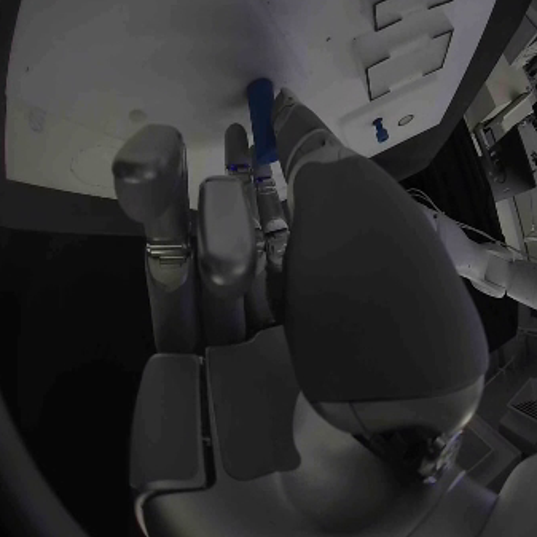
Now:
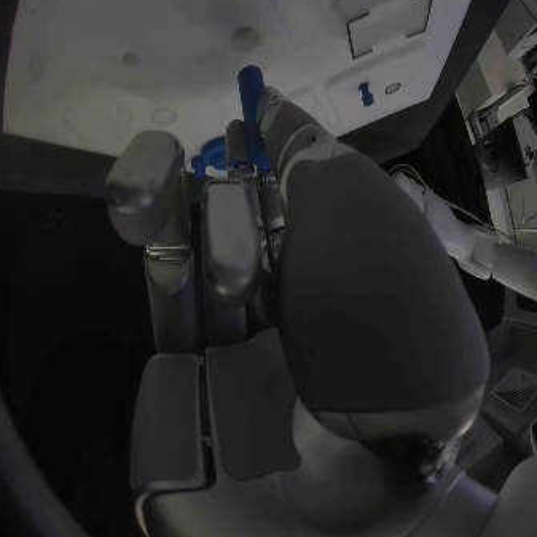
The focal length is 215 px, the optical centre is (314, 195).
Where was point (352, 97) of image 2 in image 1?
[366, 133]
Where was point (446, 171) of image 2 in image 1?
[455, 187]
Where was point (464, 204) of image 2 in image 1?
[475, 223]
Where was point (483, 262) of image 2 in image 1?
[497, 281]
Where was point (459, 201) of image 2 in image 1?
[471, 221]
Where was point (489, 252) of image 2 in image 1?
[503, 270]
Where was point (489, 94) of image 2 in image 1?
[494, 105]
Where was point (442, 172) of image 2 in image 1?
[450, 189]
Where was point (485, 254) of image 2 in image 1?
[499, 273]
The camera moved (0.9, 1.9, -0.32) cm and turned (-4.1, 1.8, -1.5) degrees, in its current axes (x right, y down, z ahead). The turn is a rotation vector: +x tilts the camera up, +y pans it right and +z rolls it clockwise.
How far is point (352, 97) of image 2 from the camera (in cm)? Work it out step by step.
Match in image 1: (366, 133)
Lens distortion: too large to triangulate
Depth ~ 25.3 cm
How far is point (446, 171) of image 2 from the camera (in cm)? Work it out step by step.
Match in image 1: (455, 187)
Lens distortion: too large to triangulate
Depth ~ 121.9 cm
